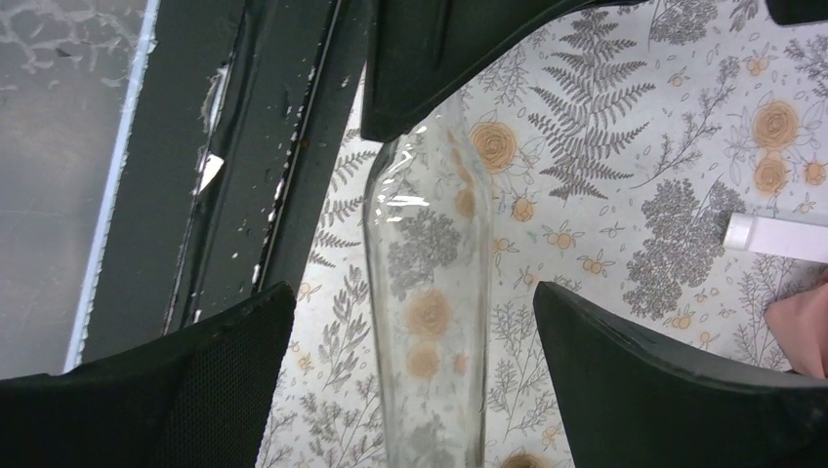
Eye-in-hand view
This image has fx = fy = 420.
Measured left/right from the fingertips, the pink cloth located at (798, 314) sits 31 centimetres right.
The distance from the camera to the pink cloth is 34 centimetres.
